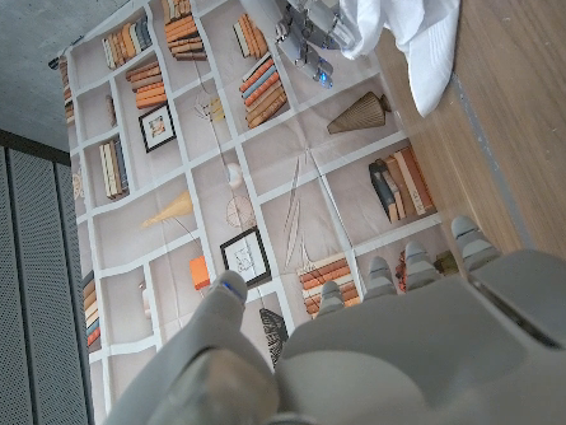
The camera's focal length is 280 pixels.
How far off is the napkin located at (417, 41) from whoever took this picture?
33.8 centimetres
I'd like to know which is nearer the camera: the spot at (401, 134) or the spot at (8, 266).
The spot at (401, 134)
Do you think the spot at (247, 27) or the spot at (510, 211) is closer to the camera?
The spot at (510, 211)
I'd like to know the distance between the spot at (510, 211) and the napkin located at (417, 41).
21.6 centimetres
